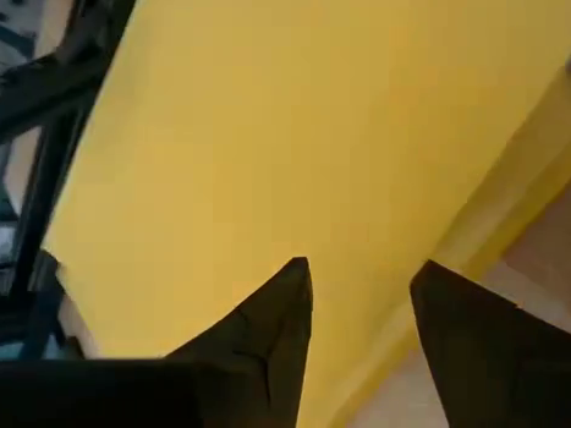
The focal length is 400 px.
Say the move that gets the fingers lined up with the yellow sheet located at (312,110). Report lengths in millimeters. Move 17 millimeters to the left and 38 millimeters up.
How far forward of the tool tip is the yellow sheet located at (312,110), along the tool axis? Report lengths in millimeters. 56 millimeters along the approach axis.
